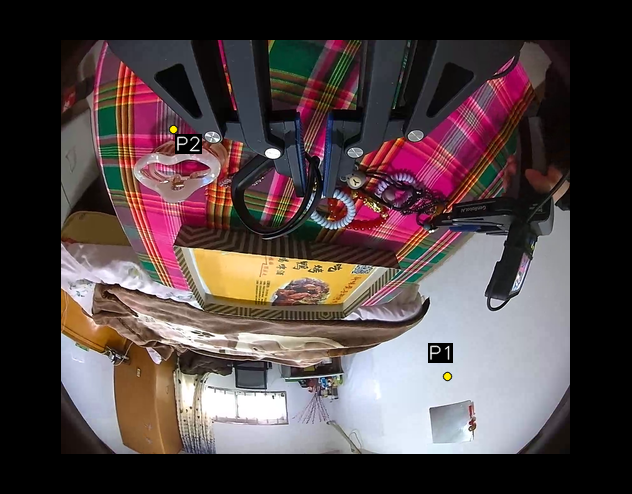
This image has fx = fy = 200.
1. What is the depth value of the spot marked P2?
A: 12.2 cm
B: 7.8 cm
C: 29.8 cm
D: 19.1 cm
A
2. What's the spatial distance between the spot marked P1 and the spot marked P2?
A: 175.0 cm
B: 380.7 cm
A
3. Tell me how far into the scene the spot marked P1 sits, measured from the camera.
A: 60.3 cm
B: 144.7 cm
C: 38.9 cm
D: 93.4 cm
D
